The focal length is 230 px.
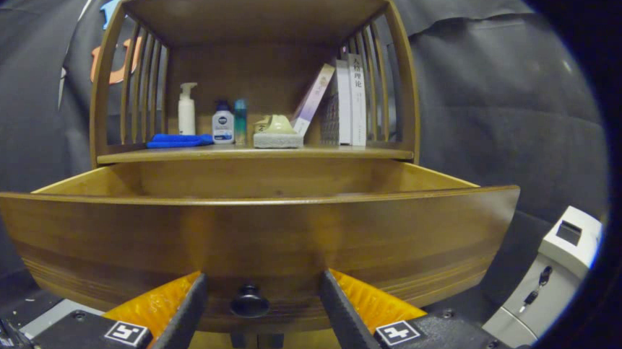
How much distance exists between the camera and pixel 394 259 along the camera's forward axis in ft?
0.527

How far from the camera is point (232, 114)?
2.050 feet

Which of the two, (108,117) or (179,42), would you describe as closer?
(179,42)

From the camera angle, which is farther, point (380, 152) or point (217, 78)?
point (217, 78)

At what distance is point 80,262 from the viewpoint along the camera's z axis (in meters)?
0.105

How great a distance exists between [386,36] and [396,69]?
0.875 feet

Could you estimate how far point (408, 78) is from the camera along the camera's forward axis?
0.352 meters

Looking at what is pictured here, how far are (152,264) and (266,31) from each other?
67.1cm

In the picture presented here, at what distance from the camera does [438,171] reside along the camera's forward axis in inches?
34.29

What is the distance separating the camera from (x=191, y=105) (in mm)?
532

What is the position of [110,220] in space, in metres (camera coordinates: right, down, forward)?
(-0.131, 0.035, 0.108)

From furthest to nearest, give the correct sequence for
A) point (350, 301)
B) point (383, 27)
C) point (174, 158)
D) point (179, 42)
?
point (383, 27)
point (179, 42)
point (174, 158)
point (350, 301)

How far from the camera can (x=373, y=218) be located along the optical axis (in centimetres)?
14.7

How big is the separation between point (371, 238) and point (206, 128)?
61.6cm

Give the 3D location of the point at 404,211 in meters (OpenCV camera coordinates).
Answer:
(0.066, 0.028, 0.151)

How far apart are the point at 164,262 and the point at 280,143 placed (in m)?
0.249

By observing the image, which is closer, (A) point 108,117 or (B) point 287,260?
(B) point 287,260

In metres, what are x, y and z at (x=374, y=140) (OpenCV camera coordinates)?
(0.148, -0.090, 0.517)

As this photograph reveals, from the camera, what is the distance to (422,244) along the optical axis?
0.165 metres

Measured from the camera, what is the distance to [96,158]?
0.848 feet

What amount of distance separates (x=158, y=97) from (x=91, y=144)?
1.194ft

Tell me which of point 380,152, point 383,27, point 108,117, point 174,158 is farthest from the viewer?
point 383,27

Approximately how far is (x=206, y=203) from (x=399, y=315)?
124 mm
